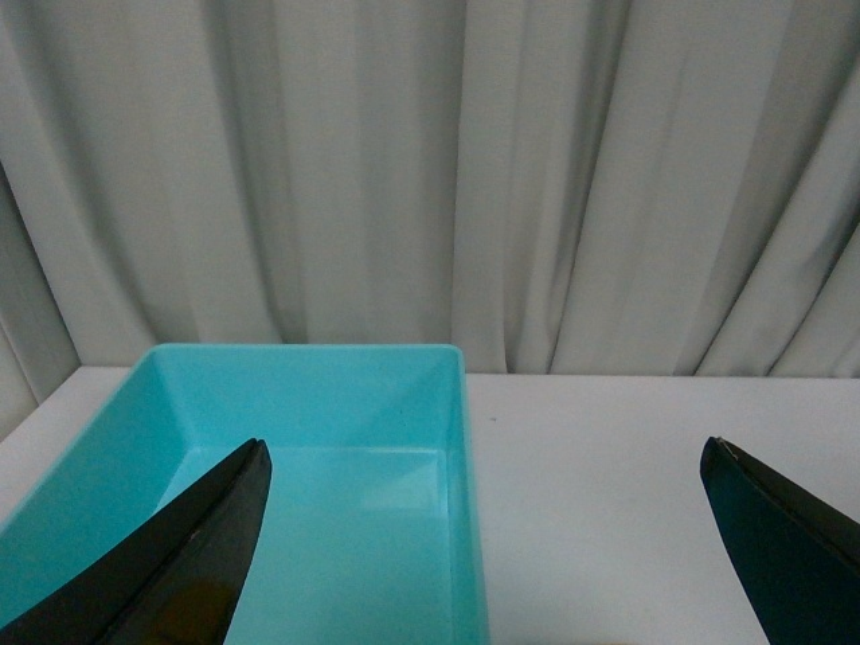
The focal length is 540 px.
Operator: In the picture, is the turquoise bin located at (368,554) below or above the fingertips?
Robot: below
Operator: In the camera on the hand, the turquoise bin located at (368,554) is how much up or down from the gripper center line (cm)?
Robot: 25.0 down
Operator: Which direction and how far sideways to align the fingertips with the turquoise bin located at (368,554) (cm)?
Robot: 5.1 left
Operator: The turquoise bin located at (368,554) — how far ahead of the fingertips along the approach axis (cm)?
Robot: 16.6
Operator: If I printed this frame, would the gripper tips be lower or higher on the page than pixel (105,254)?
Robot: lower
